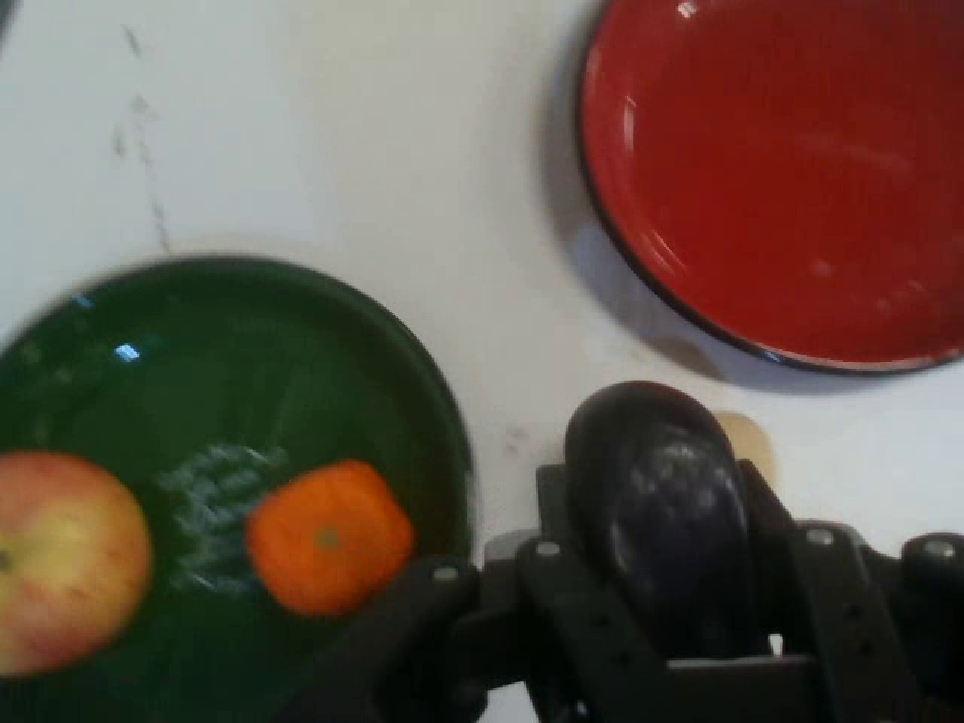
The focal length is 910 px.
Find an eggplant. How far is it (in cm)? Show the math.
Pixel: (663, 520)
Edge pixels: (576, 534), (748, 510)
Size in the image = √((748 - 576)² + (534 - 510)²) = 174 px
Actual size ≈ 2.8 cm
Distance = focal length × actual size / size in the image = 910 × 2.8 / 174 = 14.6 cm
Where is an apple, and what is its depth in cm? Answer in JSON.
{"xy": [67, 558], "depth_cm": 32.0}
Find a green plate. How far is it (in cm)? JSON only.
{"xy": [167, 333], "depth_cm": 40.1}
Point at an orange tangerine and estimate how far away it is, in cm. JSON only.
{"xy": [329, 535], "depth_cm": 34.4}
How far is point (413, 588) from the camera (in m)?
0.13
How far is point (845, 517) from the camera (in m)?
0.40
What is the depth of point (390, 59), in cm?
44.4
